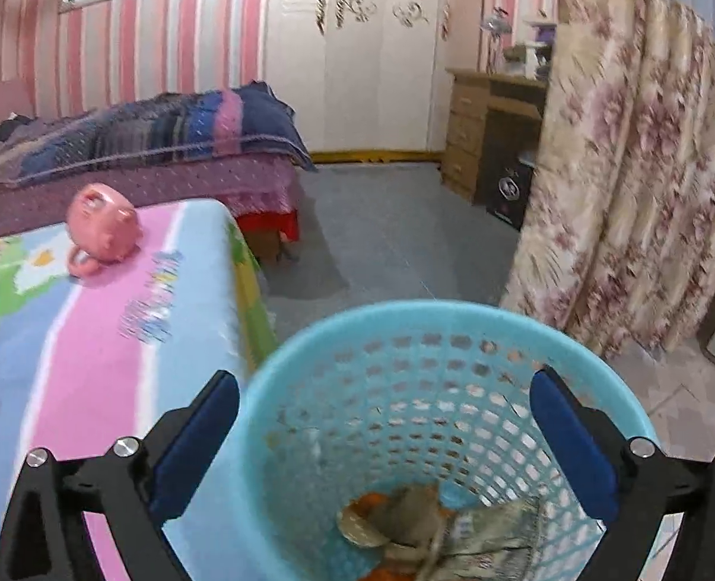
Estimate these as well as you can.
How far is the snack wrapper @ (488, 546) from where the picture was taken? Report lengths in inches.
~9.8 in.
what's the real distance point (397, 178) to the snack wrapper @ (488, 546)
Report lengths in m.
~2.210 m.
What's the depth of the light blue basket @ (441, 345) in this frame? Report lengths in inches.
~11.3 in.
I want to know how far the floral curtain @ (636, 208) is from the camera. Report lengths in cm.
~55.1 cm.
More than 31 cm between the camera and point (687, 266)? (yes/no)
Yes.
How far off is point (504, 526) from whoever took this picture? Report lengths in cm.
~26.2 cm.
